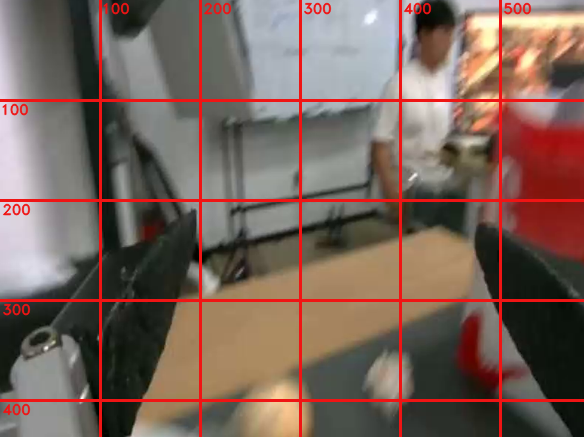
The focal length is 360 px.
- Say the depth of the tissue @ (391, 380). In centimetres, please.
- 45 centimeters
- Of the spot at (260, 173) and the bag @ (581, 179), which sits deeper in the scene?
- the spot at (260, 173)
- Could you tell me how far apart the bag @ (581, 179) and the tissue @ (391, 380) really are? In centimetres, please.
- 27 centimeters
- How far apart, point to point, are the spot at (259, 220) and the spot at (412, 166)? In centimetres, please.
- 148 centimeters
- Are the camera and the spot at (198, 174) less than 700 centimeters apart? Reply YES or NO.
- YES
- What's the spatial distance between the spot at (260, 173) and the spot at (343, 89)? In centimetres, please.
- 91 centimeters
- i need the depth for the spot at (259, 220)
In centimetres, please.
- 317 centimeters
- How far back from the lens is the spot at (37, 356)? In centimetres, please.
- 7 centimeters
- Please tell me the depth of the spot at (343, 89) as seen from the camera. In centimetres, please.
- 315 centimeters
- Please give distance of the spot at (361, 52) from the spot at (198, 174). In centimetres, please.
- 159 centimeters
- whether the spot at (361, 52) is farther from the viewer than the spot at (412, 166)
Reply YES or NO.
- YES
